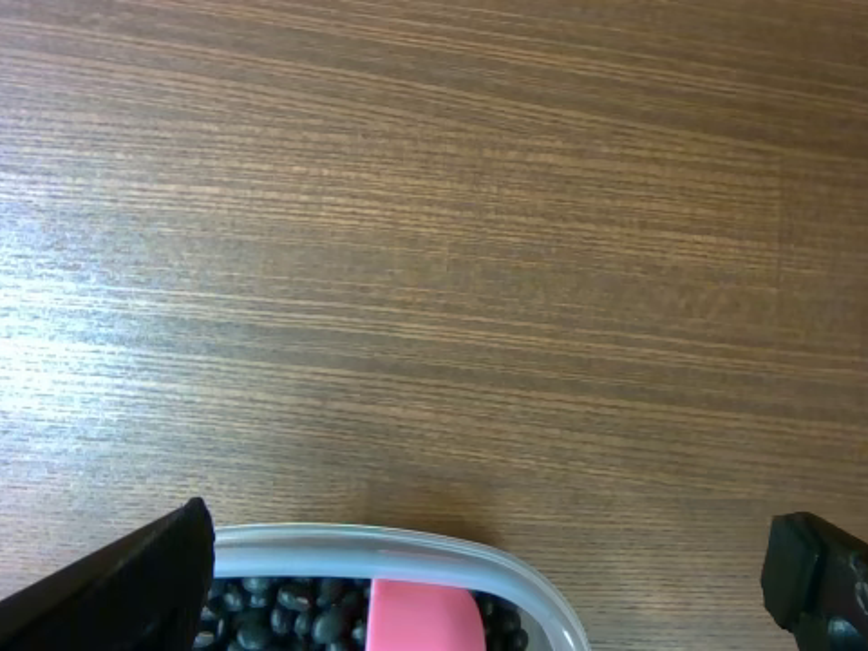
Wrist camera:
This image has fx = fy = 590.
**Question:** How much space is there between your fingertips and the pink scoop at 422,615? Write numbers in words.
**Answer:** nine centimetres

